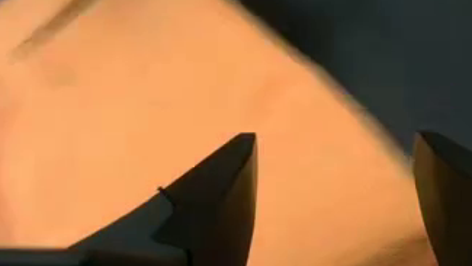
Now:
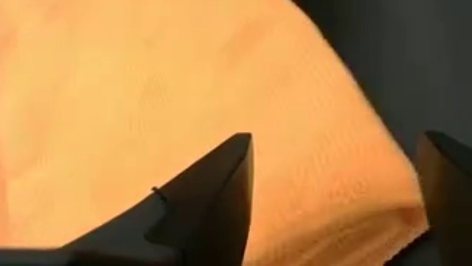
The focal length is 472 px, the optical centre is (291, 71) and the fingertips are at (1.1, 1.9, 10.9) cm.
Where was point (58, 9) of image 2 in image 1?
[64, 76]
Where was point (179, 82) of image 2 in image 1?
[199, 138]
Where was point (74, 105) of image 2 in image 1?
[89, 169]
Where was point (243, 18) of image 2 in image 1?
[258, 74]
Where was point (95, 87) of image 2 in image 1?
[109, 150]
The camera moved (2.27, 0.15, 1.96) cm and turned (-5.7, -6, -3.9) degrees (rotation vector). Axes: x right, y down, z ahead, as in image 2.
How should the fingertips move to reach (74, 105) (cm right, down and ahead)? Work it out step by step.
Same point in image 1: (89, 169)
Lens distortion: small
Corrected for the turn = (89, 169) rotated by (5.7, 6, 3.9) degrees = (143, 107)
Shift in x = 143 - 74 = 69 px
Pixels from centre = 143 - 291 = -148 px
Depth = (focal length * move right - pixels from centre * move ahead) / shift = (472 * 2.27 - (-148) * 1.96) / 69 = (1071.44 - (-290.08)) / 69 = 1361.52 / 69 = 19.7 cm
Right of the camera = (x - centre x) * depth / focal length = (74 - 291) * 19.7 / 472 = -9.1 cm
Down from the camera = (y - centre y) * depth / focal length = (105 - 71) * 19.7 / 472 = 1.4 cm
Offset = (right, down, depth) - fingertips = (-9.1, 1.4, 19.7) - (1.1, 1.9, 10.9) = (-10.2, -0.5, 8.8) cm
Between the fingers? no
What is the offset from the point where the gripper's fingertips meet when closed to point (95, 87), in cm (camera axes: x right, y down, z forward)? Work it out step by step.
Same point in image 1: (109, 150)
Lens distortion: small
Corrected for the turn = (109, 150) rotated by (5.7, 6, 3.9) degrees = (162, 90)
Shift in x = 162 - 95 = 67 px
Pixels from centre = 162 - 291 = -129 px
Depth = (focal length * move right - pixels from centre * move ahead) / shift = (472 * 2.27 - (-129) * 1.96) / 67 = (1071.44 - (-252.84)) / 67 = 1324.28 / 67 = 19.8 cm
Right of the camera = (x - centre x) * depth / focal length = (95 - 291) * 19.8 / 472 = -8.2 cm
Down from the camera = (y - centre y) * depth / focal length = (87 - 71) * 19.8 / 472 = 0.7 cm
Offset = (right, down, depth) - fingertips = (-8.2, 0.7, 19.8) - (1.1, 1.9, 10.9) = (-9.3, -1.2, 8.9) cm
Between the fingers? no
